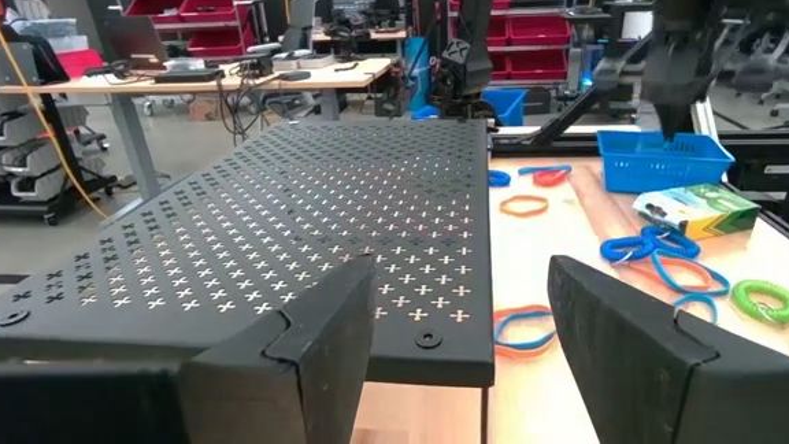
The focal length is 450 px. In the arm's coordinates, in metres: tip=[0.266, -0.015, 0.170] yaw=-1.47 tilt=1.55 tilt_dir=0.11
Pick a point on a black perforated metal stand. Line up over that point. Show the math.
Black perforated metal stand: pixel (329, 192)
Going straight down, the gripper lands at: (470, 420)
Offset right in the picture ≈ -0.075 m
Offset up in the picture ≈ 0.166 m
Picture right, in the arm's axes = (cos(yaw), sin(yaw)) = (cos(-1.47), sin(-1.47)) = (0.101, -0.995)
Picture up, in the arm's axes = (-sin(yaw), cos(yaw)) = (0.995, 0.101)
Move = offset right × picture right + offset up × picture up = -0.075 × (0.101, -0.995) + 0.166 × (0.995, 0.101) = (0.158, 0.091) m
Target = tip + move = (0.266, -0.015) + (0.158, 0.091) = (0.424, 0.076) m
Length of the move = √(0.158² + 0.091²) = 0.182 m
Lined up to begin with (within 0.02 m)? 0.182 ≥ 0.02, so no
